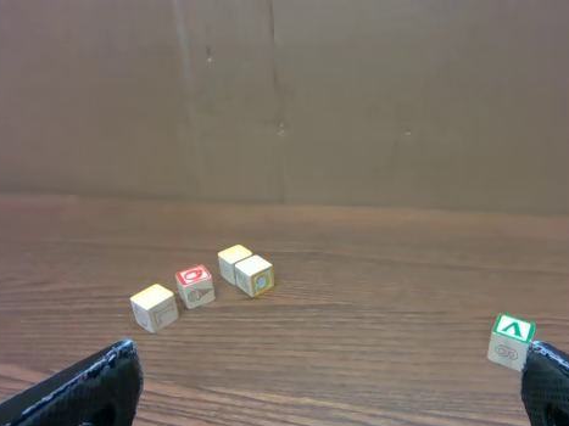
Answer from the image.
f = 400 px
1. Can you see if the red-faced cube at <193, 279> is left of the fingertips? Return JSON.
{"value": true}
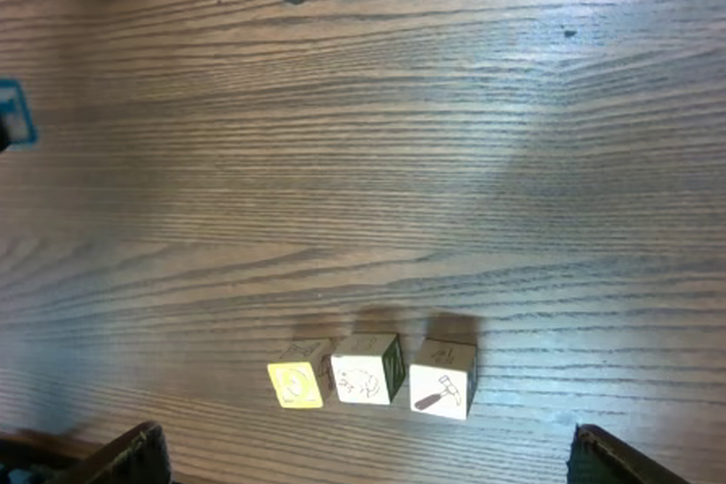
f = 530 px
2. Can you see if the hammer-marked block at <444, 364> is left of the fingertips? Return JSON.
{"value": false}
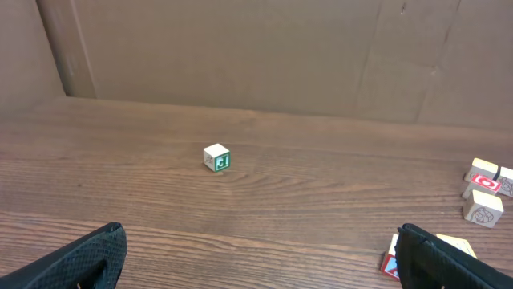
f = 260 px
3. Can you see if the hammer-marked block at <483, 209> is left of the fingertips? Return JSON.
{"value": false}
